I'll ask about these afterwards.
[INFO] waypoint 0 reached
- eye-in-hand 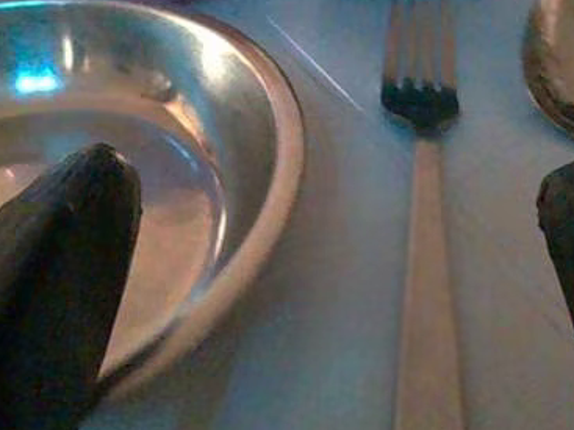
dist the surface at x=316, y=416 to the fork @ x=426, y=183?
64 millimetres
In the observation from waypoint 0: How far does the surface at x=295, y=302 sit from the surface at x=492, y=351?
38 millimetres
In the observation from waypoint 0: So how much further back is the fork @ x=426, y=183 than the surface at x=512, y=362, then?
35 millimetres
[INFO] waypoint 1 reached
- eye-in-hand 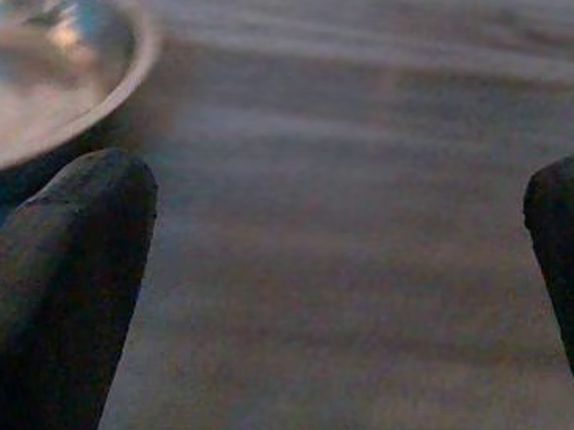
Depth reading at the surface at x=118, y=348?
88 millimetres
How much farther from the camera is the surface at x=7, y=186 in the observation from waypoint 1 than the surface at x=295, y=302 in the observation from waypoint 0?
29 millimetres
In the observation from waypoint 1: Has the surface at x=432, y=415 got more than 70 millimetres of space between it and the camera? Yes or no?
Yes
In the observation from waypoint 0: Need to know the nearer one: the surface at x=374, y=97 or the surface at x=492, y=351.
The surface at x=492, y=351
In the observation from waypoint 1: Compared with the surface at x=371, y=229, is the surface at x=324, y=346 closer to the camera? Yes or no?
Yes
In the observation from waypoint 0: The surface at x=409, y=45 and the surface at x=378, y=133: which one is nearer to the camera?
The surface at x=378, y=133
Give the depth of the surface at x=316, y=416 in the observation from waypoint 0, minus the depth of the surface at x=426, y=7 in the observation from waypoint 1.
-169 millimetres
